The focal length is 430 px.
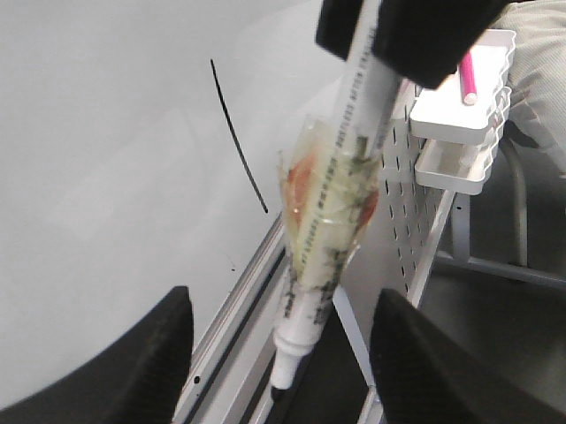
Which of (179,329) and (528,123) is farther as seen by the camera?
(528,123)

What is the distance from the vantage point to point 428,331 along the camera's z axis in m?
0.090

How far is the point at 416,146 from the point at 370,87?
1.550 feet

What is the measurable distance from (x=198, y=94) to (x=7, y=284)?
0.110 m

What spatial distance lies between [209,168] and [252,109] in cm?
4.4

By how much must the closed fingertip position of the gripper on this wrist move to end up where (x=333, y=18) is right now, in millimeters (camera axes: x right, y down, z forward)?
(14, -82, 6)

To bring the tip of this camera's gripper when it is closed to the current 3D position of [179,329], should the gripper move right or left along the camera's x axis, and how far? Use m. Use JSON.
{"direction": "left", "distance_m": 0.022}

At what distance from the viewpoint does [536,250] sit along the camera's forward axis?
3.220 ft

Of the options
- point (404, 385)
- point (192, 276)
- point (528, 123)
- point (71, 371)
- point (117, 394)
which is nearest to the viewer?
point (117, 394)

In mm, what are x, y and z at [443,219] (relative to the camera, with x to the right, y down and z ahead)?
(268, 42, 734)

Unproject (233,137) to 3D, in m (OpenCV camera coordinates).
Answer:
(-0.027, -0.030, 0.230)

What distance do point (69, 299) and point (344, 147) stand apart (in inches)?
5.08

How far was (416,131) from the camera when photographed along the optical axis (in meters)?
0.503

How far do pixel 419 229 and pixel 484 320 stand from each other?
0.476 metres

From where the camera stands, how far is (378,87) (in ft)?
0.320

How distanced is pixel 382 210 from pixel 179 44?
335mm

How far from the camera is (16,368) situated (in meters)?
0.155

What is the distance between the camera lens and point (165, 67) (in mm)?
186

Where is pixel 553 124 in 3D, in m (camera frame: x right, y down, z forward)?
(0.389, -0.100, 0.636)

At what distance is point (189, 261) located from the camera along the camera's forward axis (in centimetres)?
22.0

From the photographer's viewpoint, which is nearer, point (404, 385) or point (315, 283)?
point (404, 385)

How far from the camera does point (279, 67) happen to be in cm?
25.3

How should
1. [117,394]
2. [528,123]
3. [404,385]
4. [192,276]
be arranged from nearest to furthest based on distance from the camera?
[117,394] < [404,385] < [192,276] < [528,123]

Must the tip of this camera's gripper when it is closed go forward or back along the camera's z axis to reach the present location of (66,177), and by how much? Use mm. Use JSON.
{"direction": "forward", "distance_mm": 43}

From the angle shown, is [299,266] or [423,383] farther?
[299,266]

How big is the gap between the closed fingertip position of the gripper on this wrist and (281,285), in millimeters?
196

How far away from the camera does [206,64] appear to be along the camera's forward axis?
0.674ft
